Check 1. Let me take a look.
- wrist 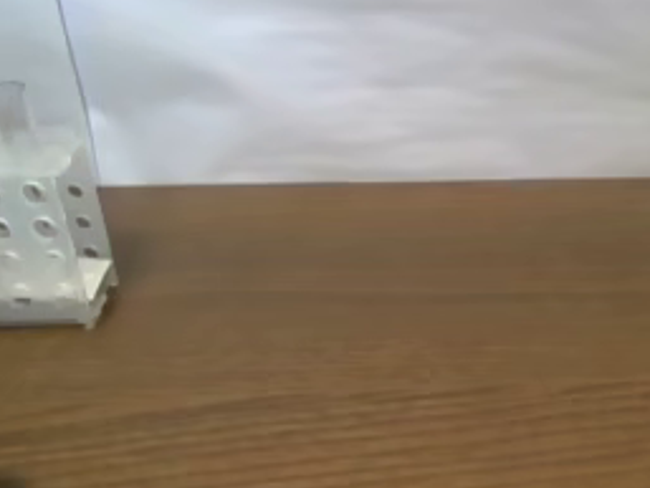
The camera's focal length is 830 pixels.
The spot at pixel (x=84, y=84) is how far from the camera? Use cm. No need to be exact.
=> 62 centimetres
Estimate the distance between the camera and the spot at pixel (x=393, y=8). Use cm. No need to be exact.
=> 58 centimetres
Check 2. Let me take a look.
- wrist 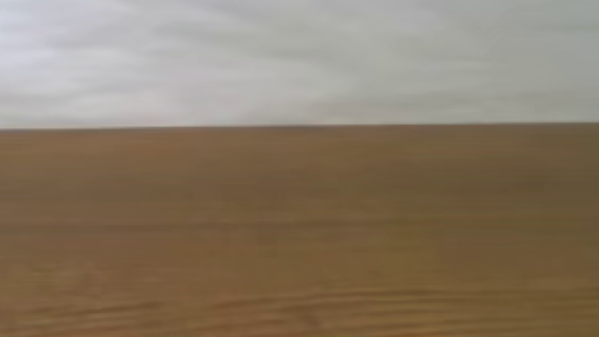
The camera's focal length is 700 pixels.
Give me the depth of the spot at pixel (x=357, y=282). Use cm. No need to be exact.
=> 45 centimetres
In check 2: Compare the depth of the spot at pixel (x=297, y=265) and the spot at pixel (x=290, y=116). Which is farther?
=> the spot at pixel (x=290, y=116)
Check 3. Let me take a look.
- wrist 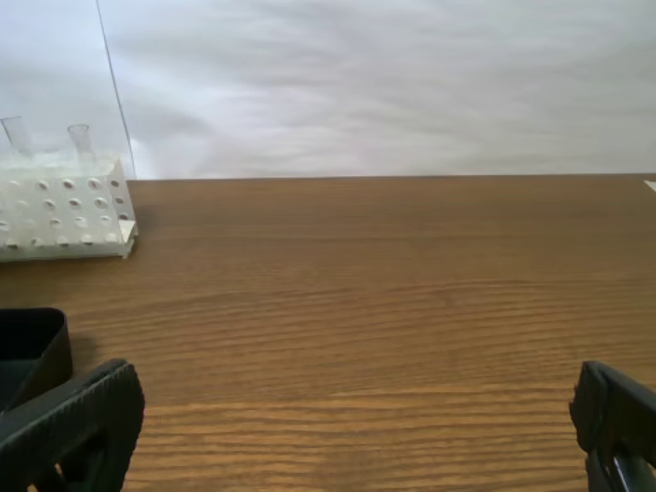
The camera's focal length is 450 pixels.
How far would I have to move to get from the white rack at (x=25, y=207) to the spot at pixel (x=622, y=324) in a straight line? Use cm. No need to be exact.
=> 54 centimetres
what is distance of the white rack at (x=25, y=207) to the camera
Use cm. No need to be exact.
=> 42 centimetres
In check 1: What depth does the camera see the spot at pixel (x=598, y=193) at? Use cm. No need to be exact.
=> 60 centimetres
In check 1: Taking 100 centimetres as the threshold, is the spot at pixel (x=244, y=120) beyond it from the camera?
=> no
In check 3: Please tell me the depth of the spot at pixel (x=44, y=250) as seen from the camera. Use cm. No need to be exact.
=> 45 centimetres
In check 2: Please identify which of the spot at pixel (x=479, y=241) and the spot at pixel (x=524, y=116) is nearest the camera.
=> the spot at pixel (x=479, y=241)
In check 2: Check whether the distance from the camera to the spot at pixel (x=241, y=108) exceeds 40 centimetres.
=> yes
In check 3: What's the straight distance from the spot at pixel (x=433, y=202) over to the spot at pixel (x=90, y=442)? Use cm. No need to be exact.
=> 52 centimetres
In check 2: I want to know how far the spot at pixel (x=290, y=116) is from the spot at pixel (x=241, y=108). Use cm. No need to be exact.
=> 5 centimetres
